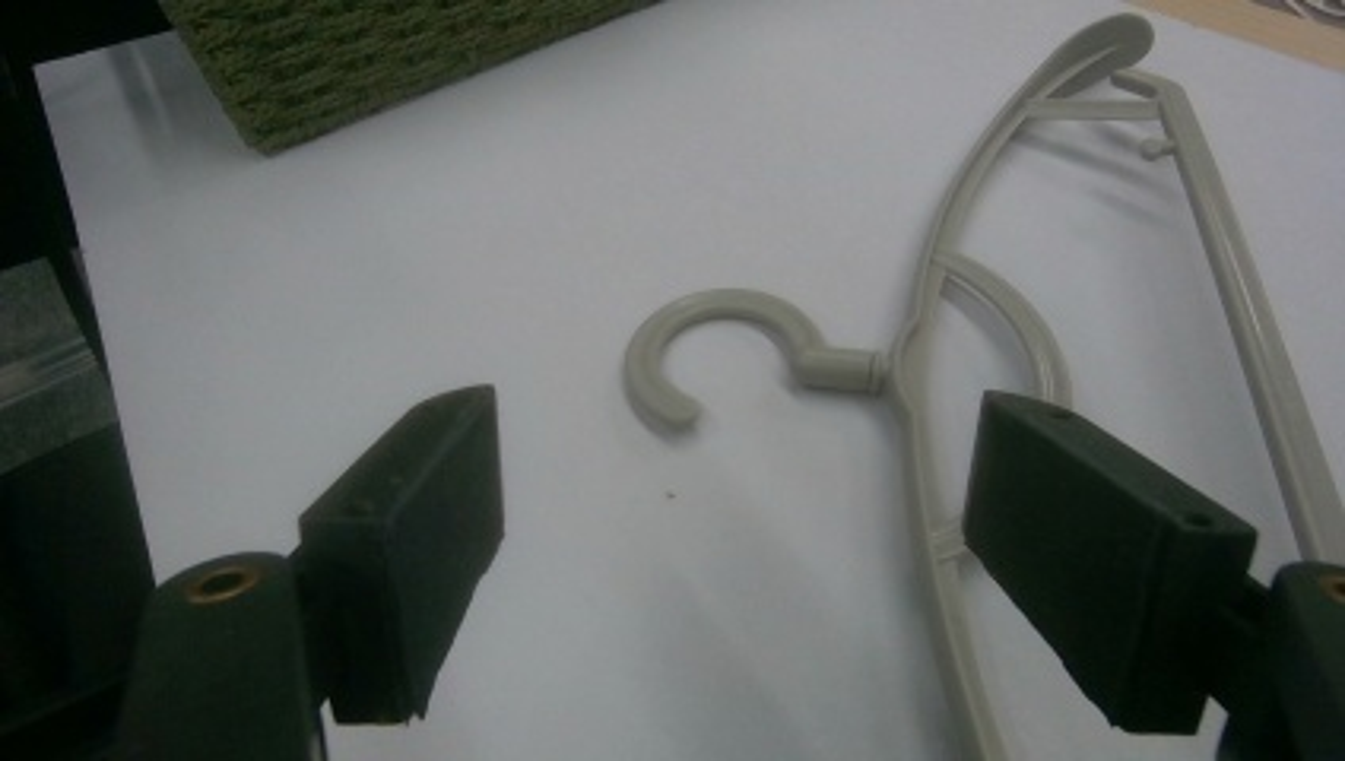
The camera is 17.9 cm above the work surface.
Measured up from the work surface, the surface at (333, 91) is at 1.9 cm.
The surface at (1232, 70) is 0.0 cm above the work surface.
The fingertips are 8.7 cm off the work surface.
